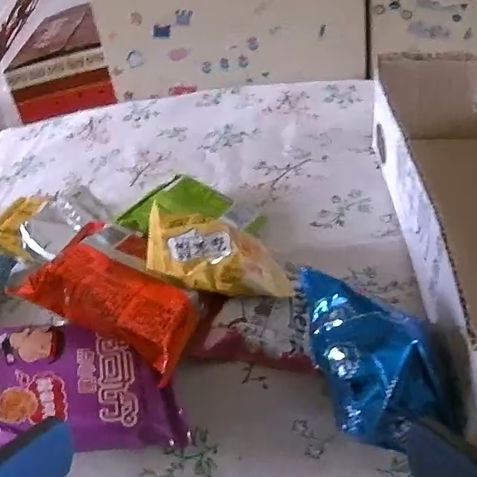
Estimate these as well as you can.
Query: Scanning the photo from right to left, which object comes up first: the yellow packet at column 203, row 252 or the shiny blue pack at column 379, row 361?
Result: the shiny blue pack
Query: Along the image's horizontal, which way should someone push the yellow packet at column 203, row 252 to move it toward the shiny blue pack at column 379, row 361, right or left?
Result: right
